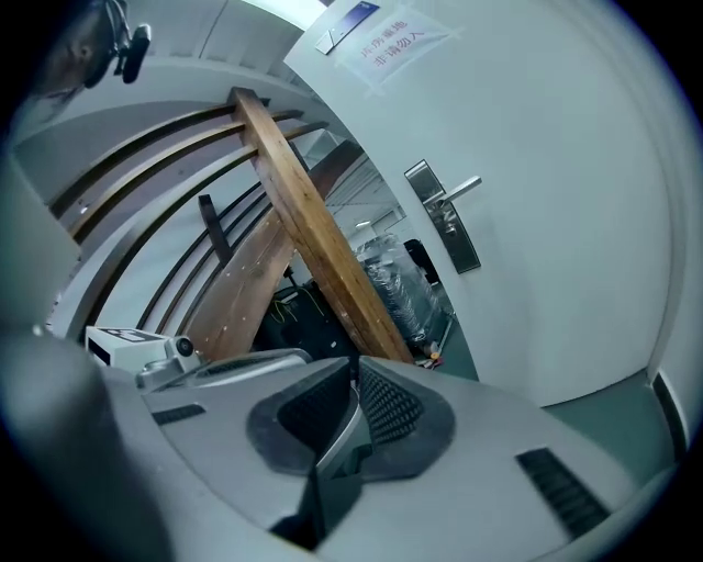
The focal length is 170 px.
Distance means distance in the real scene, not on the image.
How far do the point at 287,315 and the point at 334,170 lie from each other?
1.143 metres

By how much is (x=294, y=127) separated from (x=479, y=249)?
1.315 metres

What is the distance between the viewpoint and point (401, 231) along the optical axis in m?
4.566

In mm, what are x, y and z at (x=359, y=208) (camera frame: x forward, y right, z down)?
(4349, 161, -1927)

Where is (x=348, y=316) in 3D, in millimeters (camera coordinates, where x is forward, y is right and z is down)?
(688, -22, 164)

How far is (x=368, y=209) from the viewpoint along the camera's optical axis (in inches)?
173.22

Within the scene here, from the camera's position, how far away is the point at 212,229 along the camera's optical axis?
1.468m

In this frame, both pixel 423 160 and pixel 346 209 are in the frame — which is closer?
pixel 423 160

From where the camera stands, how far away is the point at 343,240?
2.295 ft

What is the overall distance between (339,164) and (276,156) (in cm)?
86.9

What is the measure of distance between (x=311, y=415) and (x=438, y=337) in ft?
4.833

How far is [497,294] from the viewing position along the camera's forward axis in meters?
0.401

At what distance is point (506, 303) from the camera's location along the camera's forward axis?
0.390 meters

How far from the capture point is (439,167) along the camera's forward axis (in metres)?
0.362

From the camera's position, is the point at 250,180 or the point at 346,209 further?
the point at 346,209

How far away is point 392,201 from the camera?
435.1 cm

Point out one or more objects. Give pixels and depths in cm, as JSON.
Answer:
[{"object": "plate", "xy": [446, 218], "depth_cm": 40.4}]

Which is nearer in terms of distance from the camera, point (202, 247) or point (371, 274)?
point (371, 274)
